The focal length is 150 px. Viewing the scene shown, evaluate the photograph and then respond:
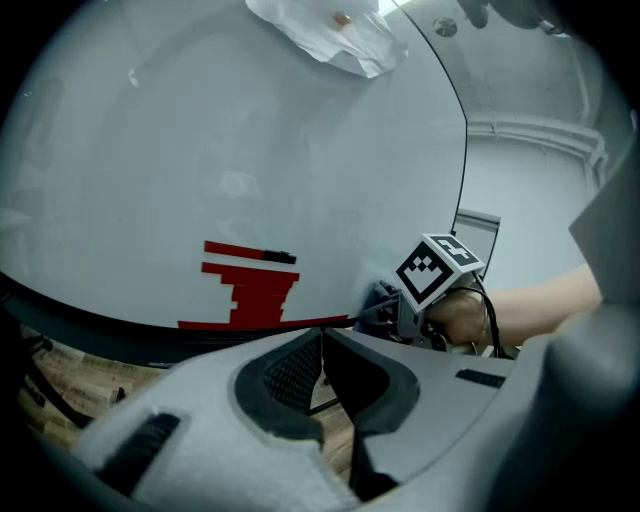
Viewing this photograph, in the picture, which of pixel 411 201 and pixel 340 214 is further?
pixel 411 201

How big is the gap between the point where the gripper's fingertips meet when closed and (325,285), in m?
0.103

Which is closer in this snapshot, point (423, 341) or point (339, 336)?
point (339, 336)

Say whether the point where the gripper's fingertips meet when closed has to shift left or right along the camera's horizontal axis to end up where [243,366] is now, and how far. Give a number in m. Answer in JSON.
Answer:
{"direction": "left", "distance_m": 0.044}

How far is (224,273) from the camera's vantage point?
136mm

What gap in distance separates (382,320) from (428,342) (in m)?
0.078

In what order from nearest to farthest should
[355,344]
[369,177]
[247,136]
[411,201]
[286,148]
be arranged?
[355,344], [247,136], [286,148], [369,177], [411,201]

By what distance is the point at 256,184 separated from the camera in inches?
4.94

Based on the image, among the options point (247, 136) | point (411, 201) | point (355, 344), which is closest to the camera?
point (355, 344)

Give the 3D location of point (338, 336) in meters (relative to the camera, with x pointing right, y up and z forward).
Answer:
(0.011, -0.052, 0.092)

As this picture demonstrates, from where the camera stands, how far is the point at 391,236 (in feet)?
0.846

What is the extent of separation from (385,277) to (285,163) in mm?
268

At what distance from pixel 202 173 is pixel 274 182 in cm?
6.5

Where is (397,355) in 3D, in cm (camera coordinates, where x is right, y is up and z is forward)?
(4.1, -5.2, 6.8)

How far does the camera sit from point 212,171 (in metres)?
0.102

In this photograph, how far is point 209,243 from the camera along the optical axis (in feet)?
0.397

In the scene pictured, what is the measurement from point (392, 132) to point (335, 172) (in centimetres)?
13.9

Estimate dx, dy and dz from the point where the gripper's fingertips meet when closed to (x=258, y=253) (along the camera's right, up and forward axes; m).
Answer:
(-0.073, 0.058, 0.039)

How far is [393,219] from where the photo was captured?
0.806 ft

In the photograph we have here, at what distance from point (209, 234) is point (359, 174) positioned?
0.185m

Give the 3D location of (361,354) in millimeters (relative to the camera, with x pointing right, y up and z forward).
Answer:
(21, -51, 70)

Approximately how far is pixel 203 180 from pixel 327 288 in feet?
0.633

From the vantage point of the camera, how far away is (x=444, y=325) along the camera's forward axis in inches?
5.43

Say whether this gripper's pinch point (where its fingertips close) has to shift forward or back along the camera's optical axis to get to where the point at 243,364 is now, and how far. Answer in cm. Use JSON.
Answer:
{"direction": "back", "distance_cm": 5.1}

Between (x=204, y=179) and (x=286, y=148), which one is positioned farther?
(x=286, y=148)

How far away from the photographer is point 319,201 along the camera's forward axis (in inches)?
6.45

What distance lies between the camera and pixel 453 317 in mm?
130
